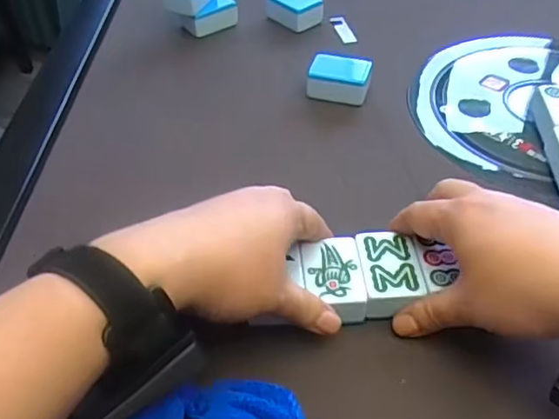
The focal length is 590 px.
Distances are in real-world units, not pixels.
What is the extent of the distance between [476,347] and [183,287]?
0.627ft

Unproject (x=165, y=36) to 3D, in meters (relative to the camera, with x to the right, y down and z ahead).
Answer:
(-0.120, -0.183, 0.613)

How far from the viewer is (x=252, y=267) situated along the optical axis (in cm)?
29.3

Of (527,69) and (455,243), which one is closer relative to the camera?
(455,243)

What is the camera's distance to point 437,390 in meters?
0.363

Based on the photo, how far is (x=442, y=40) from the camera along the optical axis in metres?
0.612

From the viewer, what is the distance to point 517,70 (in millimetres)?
570

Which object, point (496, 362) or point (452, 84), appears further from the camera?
point (452, 84)

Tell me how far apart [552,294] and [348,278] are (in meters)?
0.121

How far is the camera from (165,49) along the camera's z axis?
0.603m

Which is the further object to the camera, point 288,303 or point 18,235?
point 18,235

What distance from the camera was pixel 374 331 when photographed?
0.375 metres

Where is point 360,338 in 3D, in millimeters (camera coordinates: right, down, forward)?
(51, 82, 376)

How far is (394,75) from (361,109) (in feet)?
0.210

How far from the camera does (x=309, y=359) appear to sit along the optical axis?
37.4cm

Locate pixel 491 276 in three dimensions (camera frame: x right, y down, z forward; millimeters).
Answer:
(110, 35, 313)

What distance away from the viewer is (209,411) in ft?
1.014

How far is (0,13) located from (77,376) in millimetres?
1867

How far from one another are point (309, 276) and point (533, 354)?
135 millimetres

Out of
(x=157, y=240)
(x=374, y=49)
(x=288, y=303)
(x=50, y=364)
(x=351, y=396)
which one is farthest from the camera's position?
(x=374, y=49)

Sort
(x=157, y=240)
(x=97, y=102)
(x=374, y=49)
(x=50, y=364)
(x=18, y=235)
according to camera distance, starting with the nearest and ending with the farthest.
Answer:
1. (x=50, y=364)
2. (x=157, y=240)
3. (x=18, y=235)
4. (x=97, y=102)
5. (x=374, y=49)

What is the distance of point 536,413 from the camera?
1.116 feet

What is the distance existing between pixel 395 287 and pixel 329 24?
0.367 m
